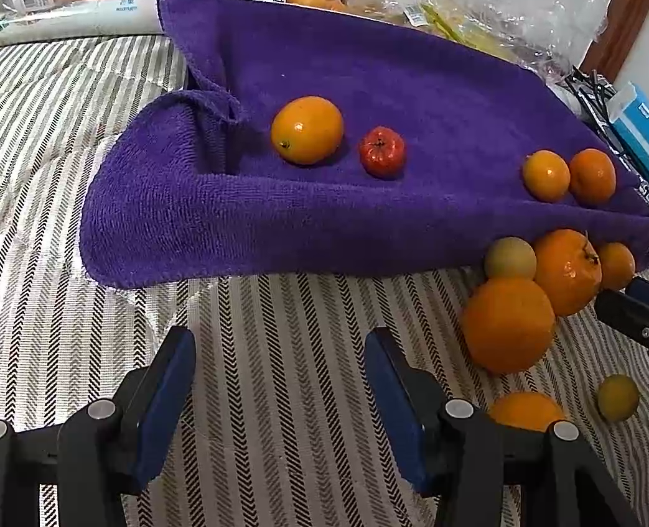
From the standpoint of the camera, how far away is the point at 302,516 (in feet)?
0.329

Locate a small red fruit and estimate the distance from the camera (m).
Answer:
[383, 151], 0.178 m

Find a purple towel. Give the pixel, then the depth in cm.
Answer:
[349,204], 13.2 cm

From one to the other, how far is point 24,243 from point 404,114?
0.234 meters

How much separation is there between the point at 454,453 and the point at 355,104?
21.4 centimetres

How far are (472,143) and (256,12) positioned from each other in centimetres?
18.2

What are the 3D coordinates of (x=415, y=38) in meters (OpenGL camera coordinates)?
(0.083, 0.187, -0.278)

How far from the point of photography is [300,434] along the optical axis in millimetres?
116

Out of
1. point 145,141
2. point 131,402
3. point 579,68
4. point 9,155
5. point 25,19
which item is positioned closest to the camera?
point 131,402

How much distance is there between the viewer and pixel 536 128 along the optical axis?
29.8 cm

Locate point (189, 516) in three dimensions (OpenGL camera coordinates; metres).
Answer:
(-0.037, -0.077, -0.091)

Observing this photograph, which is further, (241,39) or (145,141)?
(241,39)

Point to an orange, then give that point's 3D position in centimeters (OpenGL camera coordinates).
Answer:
(307, 130), at (-0.7, 5.9, -16.4)

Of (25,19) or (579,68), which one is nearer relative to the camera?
(25,19)

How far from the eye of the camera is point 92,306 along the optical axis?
0.119m

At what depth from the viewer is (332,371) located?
0.435ft

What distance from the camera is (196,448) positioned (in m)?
0.104

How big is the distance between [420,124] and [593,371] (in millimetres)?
188

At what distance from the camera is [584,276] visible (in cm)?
15.3

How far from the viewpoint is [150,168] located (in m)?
0.115
